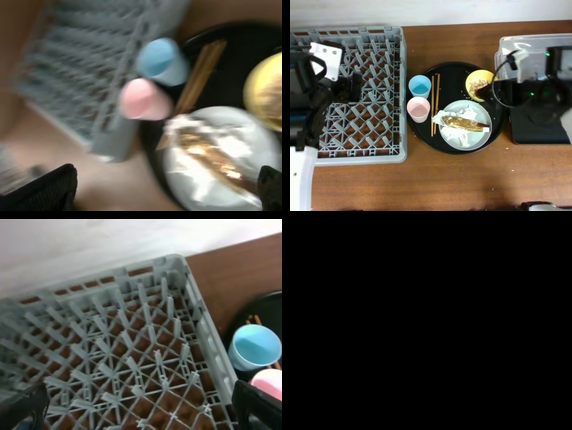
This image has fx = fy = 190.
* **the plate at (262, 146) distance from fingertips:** 25.8 centimeters
